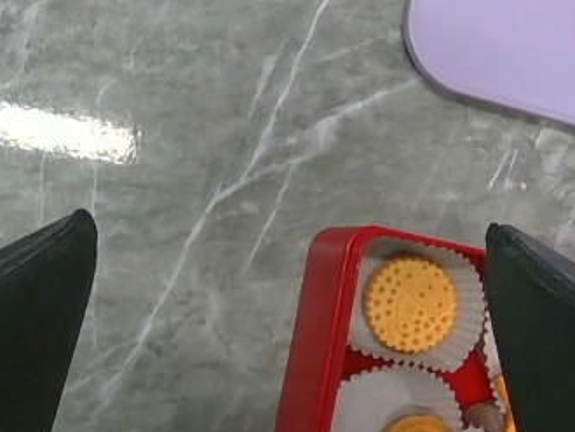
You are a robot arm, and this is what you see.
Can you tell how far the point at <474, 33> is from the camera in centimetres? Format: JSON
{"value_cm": 37.4}
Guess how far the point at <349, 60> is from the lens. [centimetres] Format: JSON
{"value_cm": 35.5}
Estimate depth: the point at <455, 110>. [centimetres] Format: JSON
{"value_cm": 37.0}
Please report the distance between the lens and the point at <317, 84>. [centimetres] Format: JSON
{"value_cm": 35.0}
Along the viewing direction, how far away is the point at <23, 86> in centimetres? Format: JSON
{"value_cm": 31.2}
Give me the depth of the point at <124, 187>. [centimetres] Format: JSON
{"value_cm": 32.4}
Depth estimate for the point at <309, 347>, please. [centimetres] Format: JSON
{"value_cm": 31.5}
